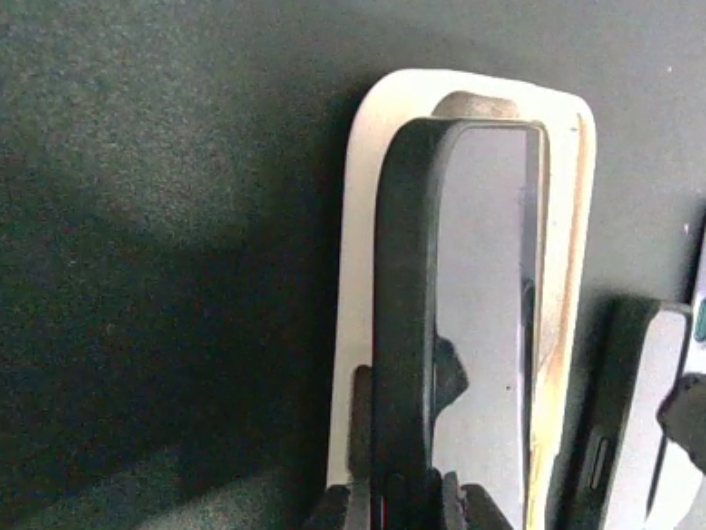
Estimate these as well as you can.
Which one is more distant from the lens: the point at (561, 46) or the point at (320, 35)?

The point at (561, 46)

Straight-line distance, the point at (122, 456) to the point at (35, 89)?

Approximately 4.2 cm

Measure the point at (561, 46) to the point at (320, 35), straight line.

Approximately 7.8 cm

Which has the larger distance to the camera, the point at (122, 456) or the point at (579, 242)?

The point at (579, 242)

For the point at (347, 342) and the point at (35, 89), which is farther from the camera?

The point at (347, 342)

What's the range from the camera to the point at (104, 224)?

Approximately 7.7 cm

